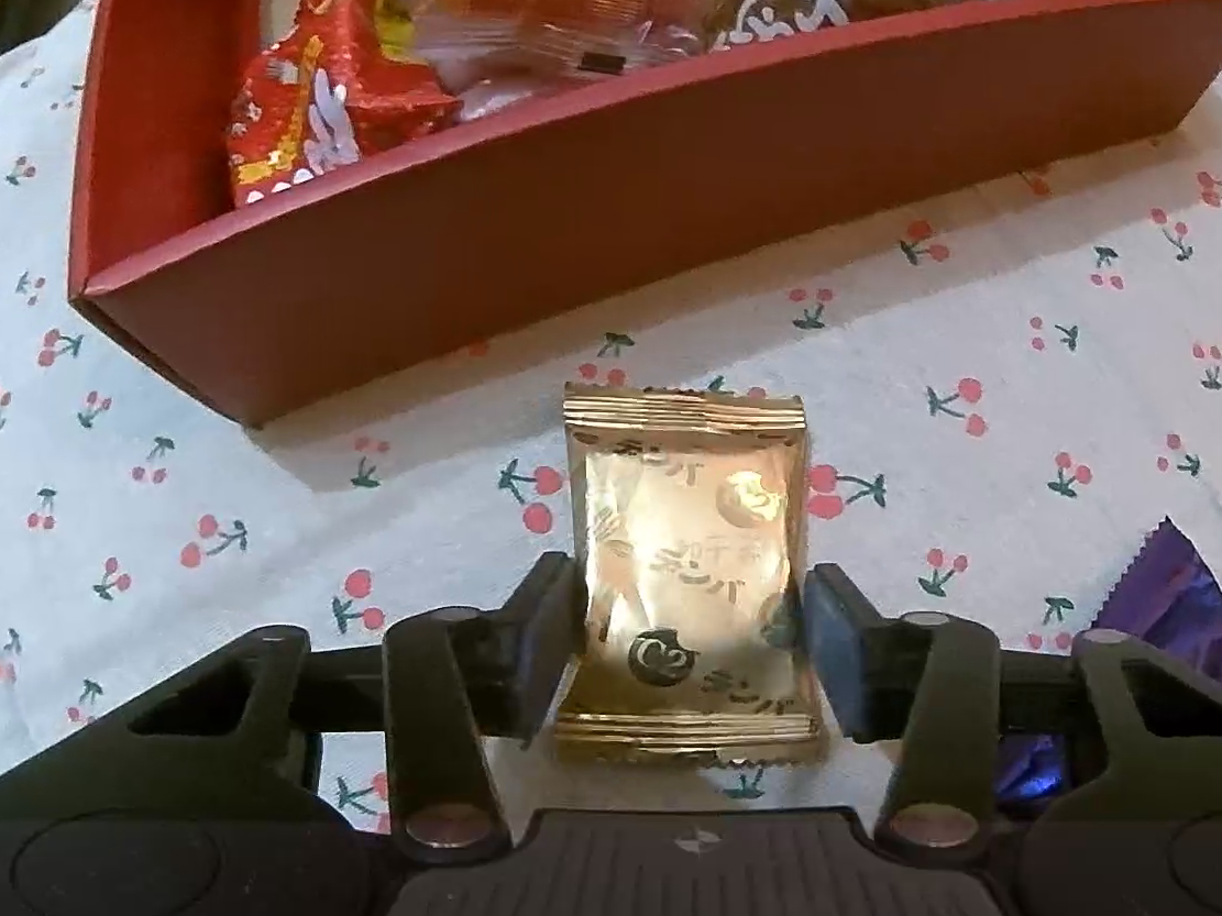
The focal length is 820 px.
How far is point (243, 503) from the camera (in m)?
0.17
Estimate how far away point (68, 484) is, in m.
0.17
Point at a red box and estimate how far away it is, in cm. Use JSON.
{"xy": [654, 158], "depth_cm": 14.6}
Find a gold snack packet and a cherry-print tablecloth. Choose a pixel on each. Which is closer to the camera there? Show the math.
Gold snack packet: at (687, 565), depth: about 15.5 cm
Cherry-print tablecloth: at (1138, 356), depth: about 19.1 cm
Comparison: 15.5 < 19.1
Closer to the camera: gold snack packet
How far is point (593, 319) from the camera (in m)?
0.19
